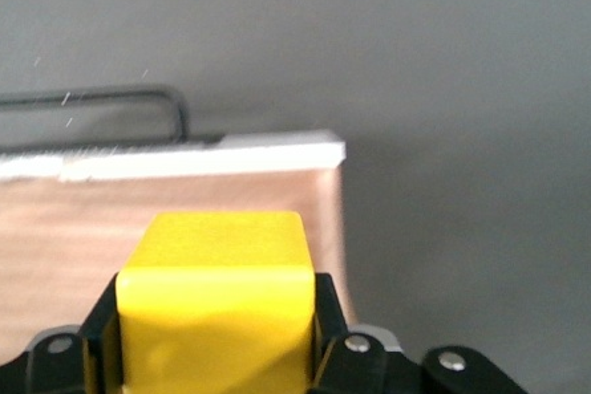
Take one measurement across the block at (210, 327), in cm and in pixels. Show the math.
Physical size ≈ 4.8 cm
Opposite edges: (121, 327), (311, 327)
Size in pixels = 311 - 121 = 190 px
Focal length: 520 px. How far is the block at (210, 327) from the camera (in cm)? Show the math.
Distance = focal length × physical size / size in pixels = 520 × 4.8 / 190 = 13.1 cm
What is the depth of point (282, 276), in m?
0.129
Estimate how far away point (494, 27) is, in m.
0.420
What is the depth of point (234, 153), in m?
0.253
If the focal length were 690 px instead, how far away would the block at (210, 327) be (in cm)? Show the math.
Distance = focal length × physical size / size in pixels = 690 × 4.8 / 190 = 17.4 cm
